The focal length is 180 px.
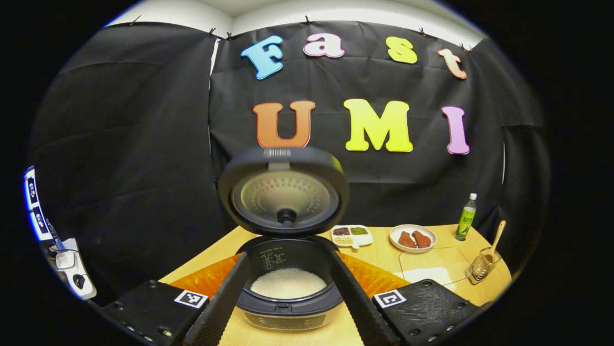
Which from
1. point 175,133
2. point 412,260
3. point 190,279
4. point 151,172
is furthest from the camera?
point 175,133

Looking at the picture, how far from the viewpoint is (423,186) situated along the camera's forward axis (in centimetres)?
72.9

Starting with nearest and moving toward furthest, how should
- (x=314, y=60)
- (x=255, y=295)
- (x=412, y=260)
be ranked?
(x=255, y=295) → (x=412, y=260) → (x=314, y=60)

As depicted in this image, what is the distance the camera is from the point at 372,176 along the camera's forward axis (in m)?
0.774

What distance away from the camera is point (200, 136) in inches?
30.71

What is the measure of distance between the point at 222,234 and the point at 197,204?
0.892ft

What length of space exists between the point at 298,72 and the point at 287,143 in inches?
16.84

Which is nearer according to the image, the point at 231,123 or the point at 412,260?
the point at 412,260

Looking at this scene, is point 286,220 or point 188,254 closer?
point 286,220

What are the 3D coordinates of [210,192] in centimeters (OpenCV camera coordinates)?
(-51.6, 11.3, 84.0)

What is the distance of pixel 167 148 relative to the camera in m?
0.613

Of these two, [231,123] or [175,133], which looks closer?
[175,133]

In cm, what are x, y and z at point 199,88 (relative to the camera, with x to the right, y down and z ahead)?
(-56.5, -52.6, 72.4)

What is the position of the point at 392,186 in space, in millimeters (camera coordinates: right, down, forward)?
(402, 65, 760)

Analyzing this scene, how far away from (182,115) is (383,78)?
3.313ft

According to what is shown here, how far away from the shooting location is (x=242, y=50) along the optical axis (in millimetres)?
762

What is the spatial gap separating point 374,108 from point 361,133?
15.8 centimetres

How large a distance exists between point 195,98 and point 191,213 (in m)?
0.680

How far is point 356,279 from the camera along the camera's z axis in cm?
9.7

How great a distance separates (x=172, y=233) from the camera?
61.9 cm

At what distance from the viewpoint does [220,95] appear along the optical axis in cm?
80.5

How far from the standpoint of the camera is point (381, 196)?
0.775m

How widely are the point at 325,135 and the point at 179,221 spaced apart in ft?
2.762
